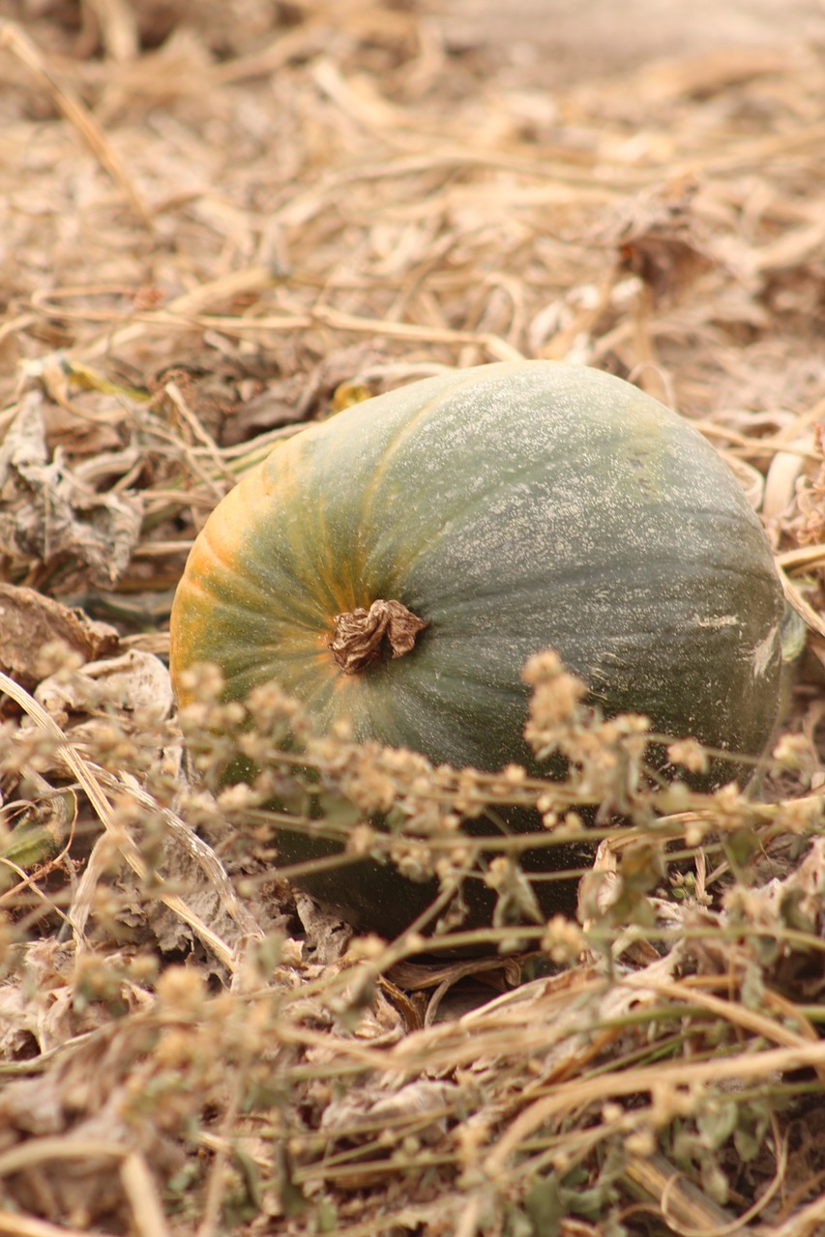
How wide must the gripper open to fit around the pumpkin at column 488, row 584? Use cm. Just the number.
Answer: 23.4
